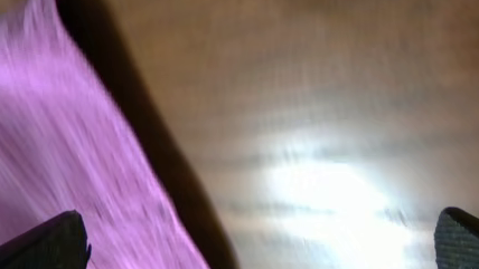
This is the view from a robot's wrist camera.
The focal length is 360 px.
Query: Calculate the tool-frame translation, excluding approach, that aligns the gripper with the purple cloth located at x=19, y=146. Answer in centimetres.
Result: left: 15.9; down: 5.6
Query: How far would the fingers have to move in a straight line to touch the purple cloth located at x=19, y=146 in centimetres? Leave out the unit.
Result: 21.6
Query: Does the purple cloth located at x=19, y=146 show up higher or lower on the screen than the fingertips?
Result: higher
